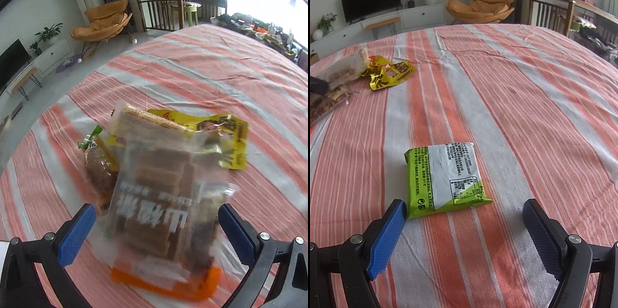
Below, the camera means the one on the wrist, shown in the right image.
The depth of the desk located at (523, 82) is 22.4cm.
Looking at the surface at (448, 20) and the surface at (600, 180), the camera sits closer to the surface at (600, 180).
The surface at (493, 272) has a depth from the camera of 9.4cm.
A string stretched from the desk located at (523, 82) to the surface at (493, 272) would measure 22.3cm.
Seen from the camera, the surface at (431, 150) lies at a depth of 13.7cm.
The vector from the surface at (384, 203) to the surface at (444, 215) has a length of 4.7cm.
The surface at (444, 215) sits 11.9cm from the camera.
